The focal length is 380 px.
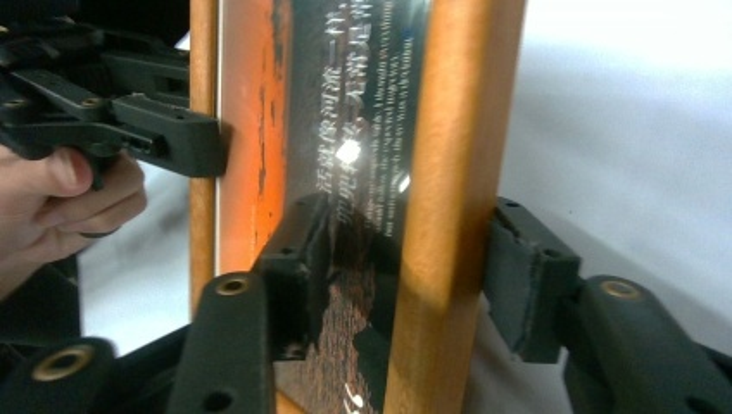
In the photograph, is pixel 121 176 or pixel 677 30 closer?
pixel 677 30

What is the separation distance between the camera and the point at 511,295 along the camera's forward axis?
0.074 metres

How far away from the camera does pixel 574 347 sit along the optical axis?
6.5cm

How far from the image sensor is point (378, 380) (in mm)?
90

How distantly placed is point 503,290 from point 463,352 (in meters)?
0.021

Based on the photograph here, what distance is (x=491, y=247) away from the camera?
0.083 meters

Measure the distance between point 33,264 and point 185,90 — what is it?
0.484 ft

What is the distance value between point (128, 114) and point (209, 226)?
0.049m

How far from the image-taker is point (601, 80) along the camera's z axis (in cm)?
15.0

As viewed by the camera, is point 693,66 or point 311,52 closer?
point 311,52

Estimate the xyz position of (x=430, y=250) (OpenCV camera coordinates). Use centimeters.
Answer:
(1.3, 0.9, 7.6)

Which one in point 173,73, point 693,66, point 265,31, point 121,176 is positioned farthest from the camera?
point 121,176

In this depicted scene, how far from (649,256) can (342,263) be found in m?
0.096

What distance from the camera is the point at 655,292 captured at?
110 mm

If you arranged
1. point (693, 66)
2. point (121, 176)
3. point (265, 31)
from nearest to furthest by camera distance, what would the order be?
point (265, 31)
point (693, 66)
point (121, 176)

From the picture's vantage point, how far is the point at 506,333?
7.6 centimetres

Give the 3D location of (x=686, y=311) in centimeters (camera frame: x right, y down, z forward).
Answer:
(9.0, 3.0, 10.5)

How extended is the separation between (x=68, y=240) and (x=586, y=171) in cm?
26.7

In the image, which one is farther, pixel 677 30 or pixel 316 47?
pixel 677 30

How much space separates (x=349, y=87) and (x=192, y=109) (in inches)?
3.29

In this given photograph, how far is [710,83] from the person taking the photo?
0.422 ft

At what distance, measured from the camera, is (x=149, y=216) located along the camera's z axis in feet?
0.948

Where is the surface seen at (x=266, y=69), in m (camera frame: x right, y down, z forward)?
(-0.029, -0.040, 0.108)
